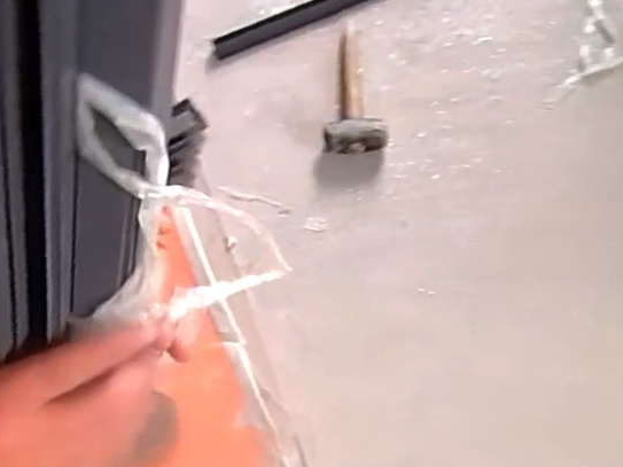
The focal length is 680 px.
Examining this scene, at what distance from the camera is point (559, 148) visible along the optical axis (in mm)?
1027

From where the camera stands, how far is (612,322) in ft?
2.97

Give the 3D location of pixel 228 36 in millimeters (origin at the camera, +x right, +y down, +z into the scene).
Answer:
(-138, -336, 1190)

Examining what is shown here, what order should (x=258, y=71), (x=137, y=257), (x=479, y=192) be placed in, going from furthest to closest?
(x=258, y=71)
(x=479, y=192)
(x=137, y=257)

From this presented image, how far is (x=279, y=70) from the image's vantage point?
3.779 feet

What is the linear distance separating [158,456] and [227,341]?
17.2 cm

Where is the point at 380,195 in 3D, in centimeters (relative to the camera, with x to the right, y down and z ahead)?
(10.8, -5.9, 106.0)

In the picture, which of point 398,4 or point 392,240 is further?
point 398,4

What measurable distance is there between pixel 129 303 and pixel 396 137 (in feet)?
2.64

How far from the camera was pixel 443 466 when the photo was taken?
0.91 metres

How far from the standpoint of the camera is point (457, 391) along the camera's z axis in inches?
36.97

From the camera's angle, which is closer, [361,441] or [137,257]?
[137,257]

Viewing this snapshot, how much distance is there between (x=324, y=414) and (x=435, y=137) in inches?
18.45

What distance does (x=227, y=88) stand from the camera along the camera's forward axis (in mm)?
1163

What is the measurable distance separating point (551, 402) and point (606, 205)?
29.6 centimetres

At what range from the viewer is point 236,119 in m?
1.14

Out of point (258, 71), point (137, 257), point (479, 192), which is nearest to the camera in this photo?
point (137, 257)

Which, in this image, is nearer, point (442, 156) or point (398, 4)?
point (442, 156)

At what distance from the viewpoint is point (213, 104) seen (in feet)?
3.78

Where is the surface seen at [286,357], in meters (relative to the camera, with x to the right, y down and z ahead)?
(-0.035, 0.178, 0.990)

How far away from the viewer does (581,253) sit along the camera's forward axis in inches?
37.14

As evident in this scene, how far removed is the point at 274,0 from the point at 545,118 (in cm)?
57.5

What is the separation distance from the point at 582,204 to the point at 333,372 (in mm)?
439
